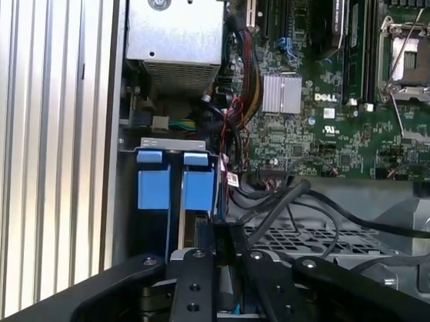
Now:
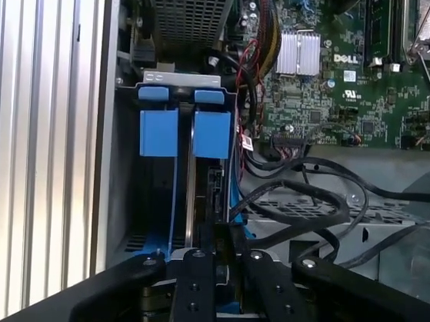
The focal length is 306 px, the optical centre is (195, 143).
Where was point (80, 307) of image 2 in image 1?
on the gripper
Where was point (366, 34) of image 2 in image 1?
[344, 75]
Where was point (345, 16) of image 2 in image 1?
[324, 61]
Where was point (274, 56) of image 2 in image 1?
[257, 104]
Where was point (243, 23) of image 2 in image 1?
[232, 67]
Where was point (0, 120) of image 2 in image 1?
[12, 154]
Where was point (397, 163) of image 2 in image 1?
[372, 190]
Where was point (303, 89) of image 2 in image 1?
[286, 125]
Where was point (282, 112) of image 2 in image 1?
[267, 146]
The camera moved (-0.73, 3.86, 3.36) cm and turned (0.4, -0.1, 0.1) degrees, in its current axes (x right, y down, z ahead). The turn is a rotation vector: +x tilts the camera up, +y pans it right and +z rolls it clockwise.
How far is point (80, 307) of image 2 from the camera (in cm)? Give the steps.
Same point in image 1: it moves with the camera, so can't triangulate
Estimated depth ≈ 7.6 cm
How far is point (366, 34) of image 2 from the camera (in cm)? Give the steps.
Same point in image 1: (344, 75)
Lens distortion: small
With the camera's turn undone = (344, 75) rotated by (-0.4, 0.1, -0.1) degrees = (344, 77)
Shift in y = 77 - 34 = 43 px
Pixels from centre = 77 - 143 = -66 px
Depth = (focal length × move down - pixels from centre × move ahead) / shift = (306 × 3.86 - (-66) × 3.36) / 43 = (1181.16 - (-221.76)) / 43 = 1402.92 / 43 = 32.6 cm
